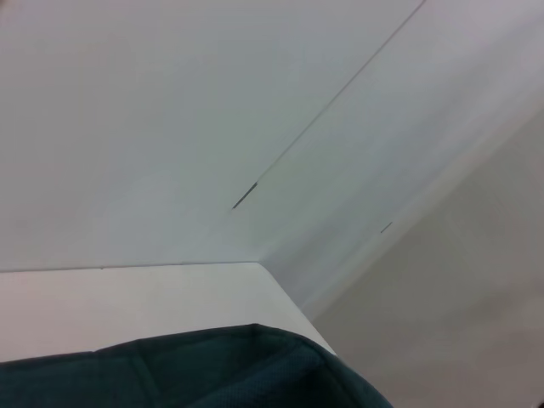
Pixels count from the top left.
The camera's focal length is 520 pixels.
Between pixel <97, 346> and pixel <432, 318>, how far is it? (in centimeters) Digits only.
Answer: 128.0
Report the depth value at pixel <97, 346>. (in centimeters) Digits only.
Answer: 45.7
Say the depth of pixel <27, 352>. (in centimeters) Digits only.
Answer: 40.0
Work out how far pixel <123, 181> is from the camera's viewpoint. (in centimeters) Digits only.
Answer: 44.7
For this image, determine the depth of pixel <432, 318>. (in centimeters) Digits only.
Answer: 154.6
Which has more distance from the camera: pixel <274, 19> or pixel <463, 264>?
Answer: pixel <463, 264>
